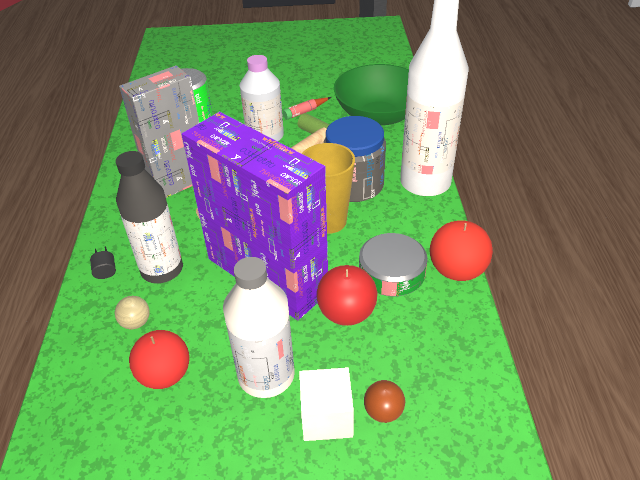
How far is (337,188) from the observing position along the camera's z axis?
2.598ft

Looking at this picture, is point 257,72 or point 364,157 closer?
point 364,157

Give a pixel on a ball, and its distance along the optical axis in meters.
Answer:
(132,312), 0.720 meters

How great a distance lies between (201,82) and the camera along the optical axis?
921mm

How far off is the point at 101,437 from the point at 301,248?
11.28 inches

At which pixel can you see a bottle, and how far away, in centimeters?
(259, 330), 59.1 centimeters

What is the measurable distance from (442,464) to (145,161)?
22.20 inches

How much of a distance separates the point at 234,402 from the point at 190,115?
0.408m

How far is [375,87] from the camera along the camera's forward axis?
3.591 feet

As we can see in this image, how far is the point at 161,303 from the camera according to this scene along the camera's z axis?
0.773 metres

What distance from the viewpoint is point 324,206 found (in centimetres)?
67.3

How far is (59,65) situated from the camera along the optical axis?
2902mm

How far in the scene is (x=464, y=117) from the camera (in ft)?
8.207

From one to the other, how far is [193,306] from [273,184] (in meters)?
0.232

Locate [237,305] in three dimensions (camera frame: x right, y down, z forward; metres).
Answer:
(-0.078, 0.062, 0.589)

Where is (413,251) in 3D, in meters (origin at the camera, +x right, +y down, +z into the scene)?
(0.117, 0.014, 0.777)

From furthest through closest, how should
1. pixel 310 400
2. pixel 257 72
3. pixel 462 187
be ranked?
pixel 462 187
pixel 257 72
pixel 310 400

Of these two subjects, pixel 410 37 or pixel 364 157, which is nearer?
pixel 364 157

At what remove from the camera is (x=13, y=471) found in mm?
621
